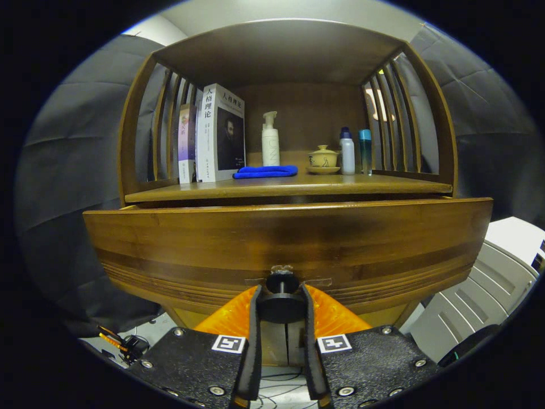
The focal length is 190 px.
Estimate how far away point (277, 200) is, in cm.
22.0
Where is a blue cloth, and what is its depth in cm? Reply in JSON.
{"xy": [250, 172], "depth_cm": 41.5}
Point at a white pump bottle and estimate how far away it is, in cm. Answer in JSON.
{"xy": [269, 134], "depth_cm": 42.6}
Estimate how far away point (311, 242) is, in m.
0.14
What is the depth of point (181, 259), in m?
0.15
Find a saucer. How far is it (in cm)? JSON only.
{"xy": [323, 171], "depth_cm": 42.4}
